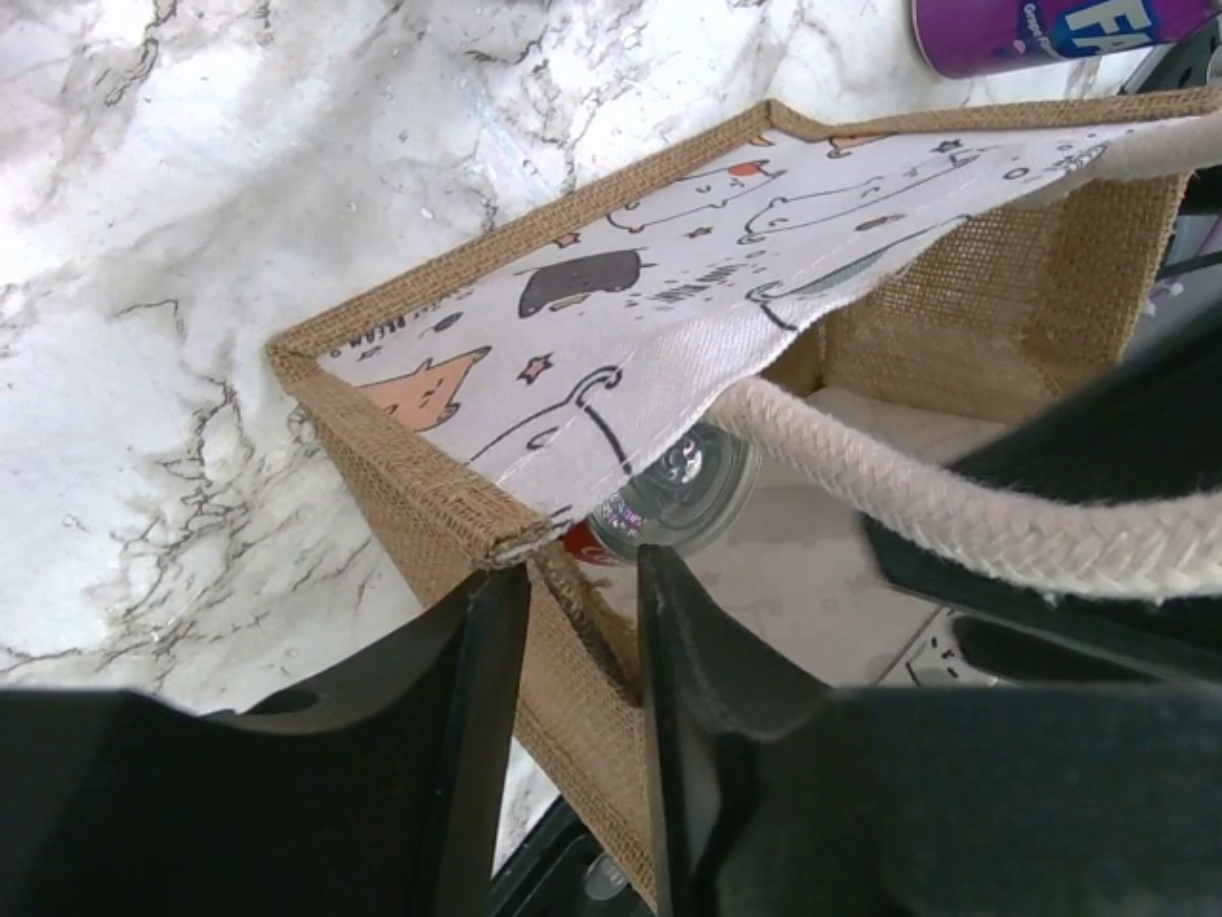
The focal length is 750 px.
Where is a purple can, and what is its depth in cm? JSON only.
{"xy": [965, 37], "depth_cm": 31.6}
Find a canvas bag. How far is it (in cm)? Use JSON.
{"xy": [1020, 306], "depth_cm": 22.3}
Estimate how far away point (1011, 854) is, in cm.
3.0
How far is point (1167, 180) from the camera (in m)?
0.19
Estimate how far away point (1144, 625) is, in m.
0.09
